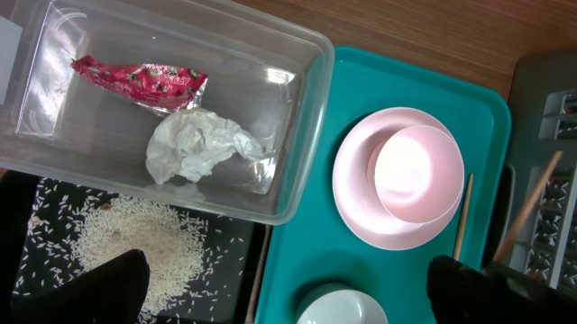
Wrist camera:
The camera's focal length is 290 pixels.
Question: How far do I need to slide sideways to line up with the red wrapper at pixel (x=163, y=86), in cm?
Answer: Best guess: 13.8 centimeters to the left.

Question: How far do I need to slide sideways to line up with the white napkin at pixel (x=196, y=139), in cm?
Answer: Best guess: 9.8 centimeters to the left.

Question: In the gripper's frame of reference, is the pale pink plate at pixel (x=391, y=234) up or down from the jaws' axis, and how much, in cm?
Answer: Shift 18.6 centimeters down.

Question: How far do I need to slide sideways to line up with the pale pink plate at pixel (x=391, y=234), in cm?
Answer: Best guess: 13.7 centimeters to the right.

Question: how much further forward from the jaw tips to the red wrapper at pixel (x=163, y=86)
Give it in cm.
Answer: Still 25.4 centimeters.

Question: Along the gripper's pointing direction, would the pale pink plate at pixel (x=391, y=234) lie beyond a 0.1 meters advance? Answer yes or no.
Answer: yes

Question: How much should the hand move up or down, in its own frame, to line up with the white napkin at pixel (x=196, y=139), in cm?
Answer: Move 4.2 centimeters down.

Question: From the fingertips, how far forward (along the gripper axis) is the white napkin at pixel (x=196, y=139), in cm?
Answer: Looks like 21.9 centimeters.

